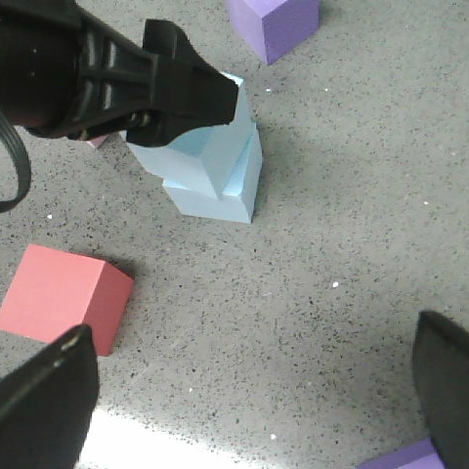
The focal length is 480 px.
Tapping the red textured cube at (62,290) on its left side as the camera sees it: will that move the red textured cube at (62,290) away from the purple cube at (272,24)?

No

If something is placed just left of the purple cube at (272,24) in the picture, is it on the side of the purple cube at (272,24) that faces the red textured cube at (62,290)?

Yes

